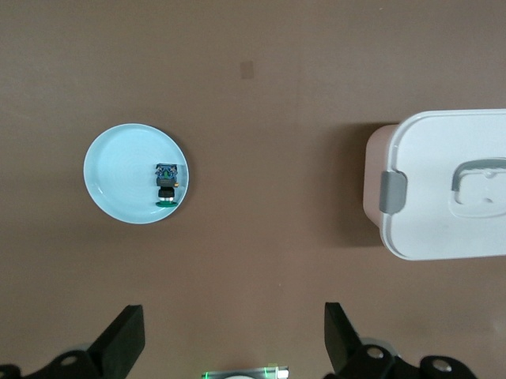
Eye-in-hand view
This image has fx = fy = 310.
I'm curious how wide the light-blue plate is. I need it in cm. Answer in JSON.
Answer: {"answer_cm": 18.5}
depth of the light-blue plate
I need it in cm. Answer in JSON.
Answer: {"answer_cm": 55.9}
